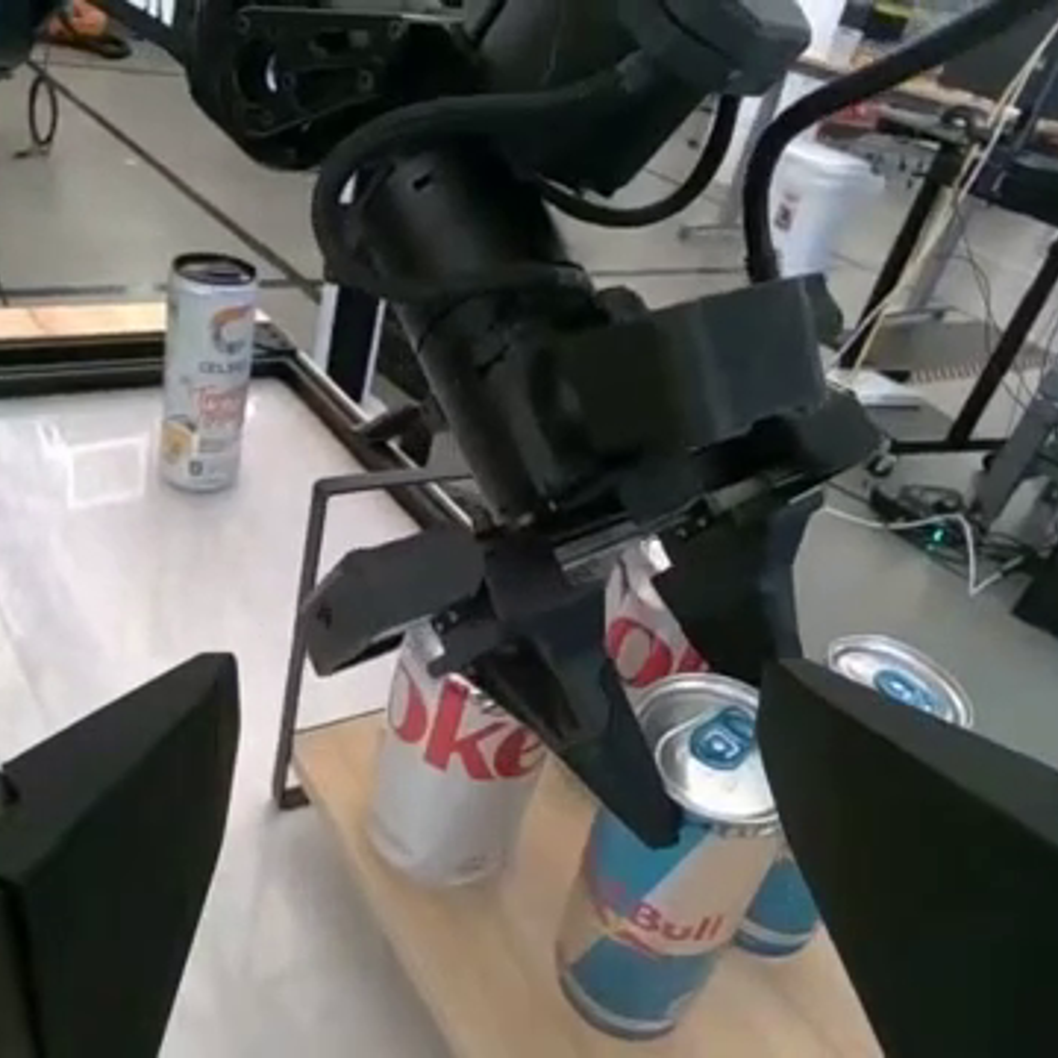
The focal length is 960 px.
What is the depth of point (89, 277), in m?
3.306
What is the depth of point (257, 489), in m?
0.728
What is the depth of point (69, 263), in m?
3.372
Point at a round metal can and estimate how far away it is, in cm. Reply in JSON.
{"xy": [456, 753], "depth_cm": 34.8}
